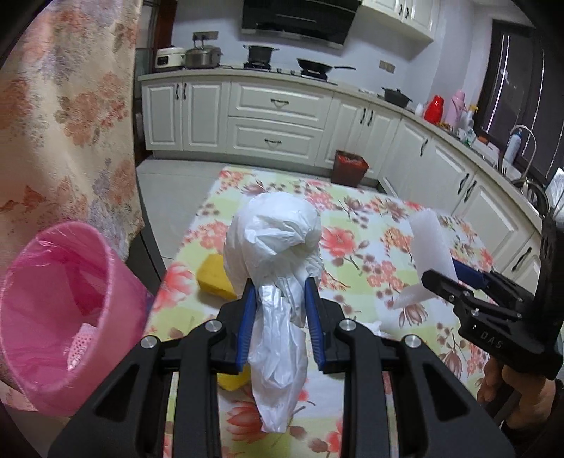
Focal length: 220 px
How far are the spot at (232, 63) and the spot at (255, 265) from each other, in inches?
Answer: 82.8 in
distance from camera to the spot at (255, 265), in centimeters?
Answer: 10.9 cm
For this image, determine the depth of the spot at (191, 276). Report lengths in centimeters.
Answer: 27.0 cm
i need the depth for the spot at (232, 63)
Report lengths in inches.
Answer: 58.6 in
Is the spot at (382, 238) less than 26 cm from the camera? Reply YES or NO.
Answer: NO
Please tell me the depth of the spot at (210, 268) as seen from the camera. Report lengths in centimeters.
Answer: 25.1 cm
